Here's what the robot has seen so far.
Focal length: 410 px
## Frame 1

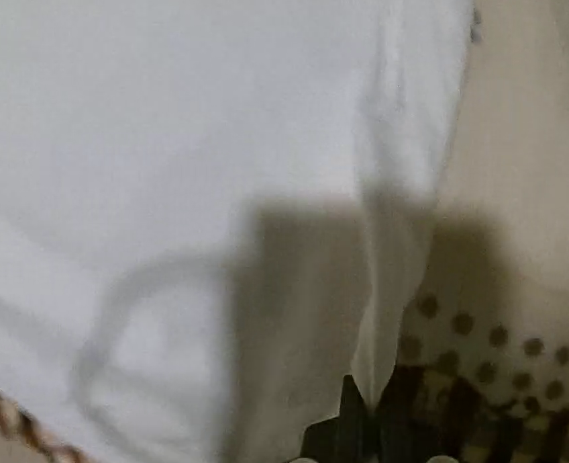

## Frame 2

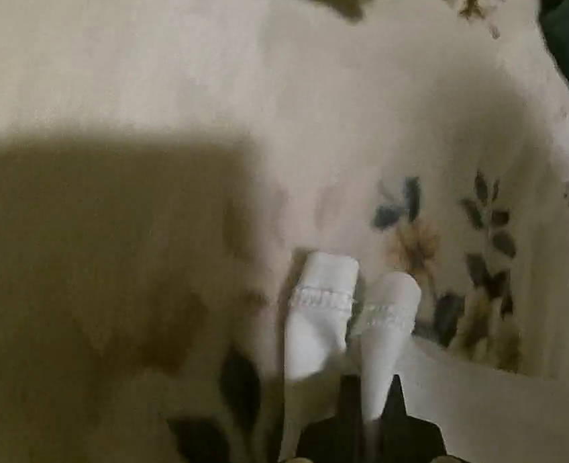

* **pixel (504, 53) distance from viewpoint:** 257 millimeters
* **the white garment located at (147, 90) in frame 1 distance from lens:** 143 millimeters
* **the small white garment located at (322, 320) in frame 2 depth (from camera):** 130 millimeters
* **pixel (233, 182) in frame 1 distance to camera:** 141 millimeters
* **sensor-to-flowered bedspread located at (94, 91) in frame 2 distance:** 102 millimeters
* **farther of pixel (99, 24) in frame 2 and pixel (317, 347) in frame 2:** pixel (317, 347) in frame 2
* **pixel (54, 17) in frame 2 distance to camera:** 91 millimeters
